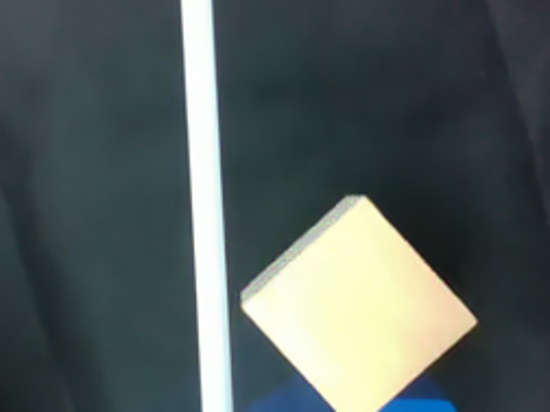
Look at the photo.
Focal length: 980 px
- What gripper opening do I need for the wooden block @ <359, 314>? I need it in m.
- ~0.059 m
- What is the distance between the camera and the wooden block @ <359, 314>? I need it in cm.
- ~34.4 cm
